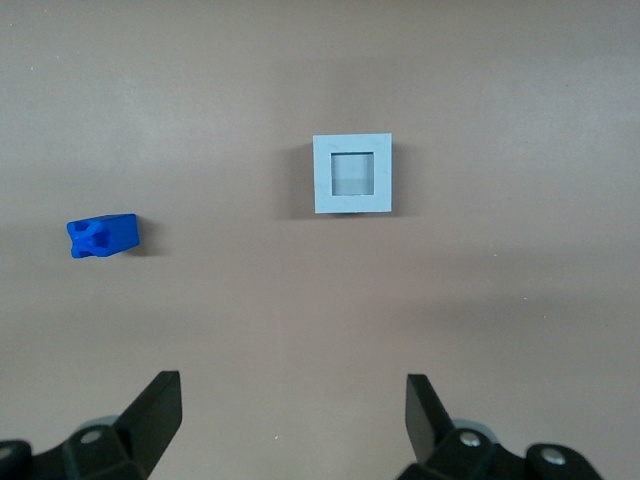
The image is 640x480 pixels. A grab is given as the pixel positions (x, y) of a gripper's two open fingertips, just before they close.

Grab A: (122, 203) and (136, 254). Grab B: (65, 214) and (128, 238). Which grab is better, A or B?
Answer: B

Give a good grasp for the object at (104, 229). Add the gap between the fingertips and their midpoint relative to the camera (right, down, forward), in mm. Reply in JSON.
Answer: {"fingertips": [[98, 213], [107, 260]], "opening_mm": 61, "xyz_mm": [-283, -5, 489]}

